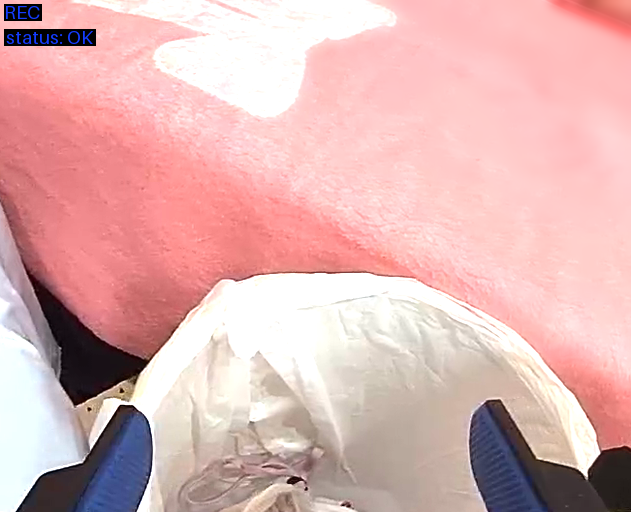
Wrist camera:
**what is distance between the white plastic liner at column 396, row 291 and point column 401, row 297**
0.006 m.

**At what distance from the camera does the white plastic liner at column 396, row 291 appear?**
0.341 m.

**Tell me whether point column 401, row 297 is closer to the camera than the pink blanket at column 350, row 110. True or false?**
True.

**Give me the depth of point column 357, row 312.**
0.347 m.

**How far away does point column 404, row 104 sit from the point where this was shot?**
0.445 m.

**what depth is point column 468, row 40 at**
0.568 m.

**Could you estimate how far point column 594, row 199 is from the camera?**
0.430 m.

